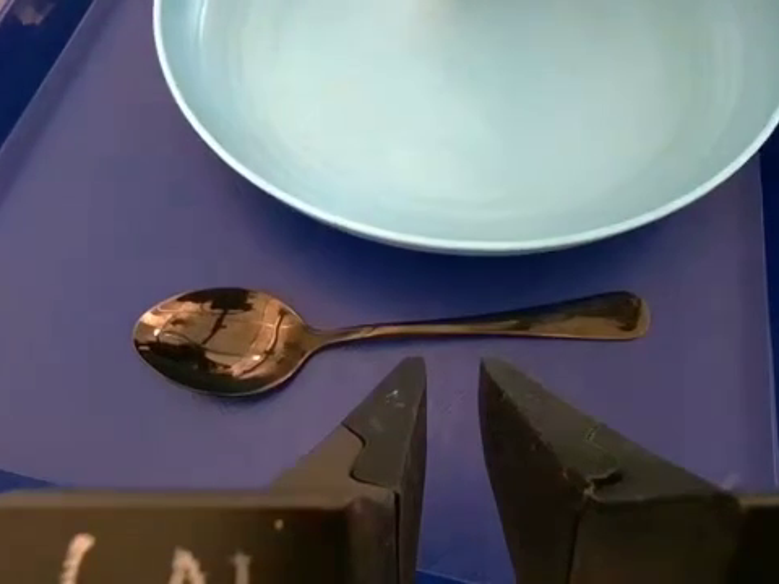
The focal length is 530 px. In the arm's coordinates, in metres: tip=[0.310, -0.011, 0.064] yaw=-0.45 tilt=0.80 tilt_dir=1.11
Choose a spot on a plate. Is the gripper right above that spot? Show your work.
Plate: at (481, 112)
Where the gripper would land: (434, 448)
Error right in the image ~ 0.023 m
Error up in the image ~ 0.136 m
Image right, in the arm's axes = (cos(yaw), sin(yaw)) = (cos(-0.45), sin(-0.45)) = (0.900, -0.435)
Image up, in the arm's axes = (-sin(yaw), cos(yaw)) = (0.435, 0.900)
Move = error right * image right + error up * image up = 0.023 * (0.900, -0.435) + 0.136 * (0.435, 0.900) = (0.080, 0.112) m
Goal = tip + move = (0.310, -0.011) + (0.080, 0.112) = (0.390, 0.101) m
Length of the move = sqrt(0.080**2 + 0.112**2) = 0.138 m
Lined up (within 0.02 m)? 0.138 >= 0.02, so no
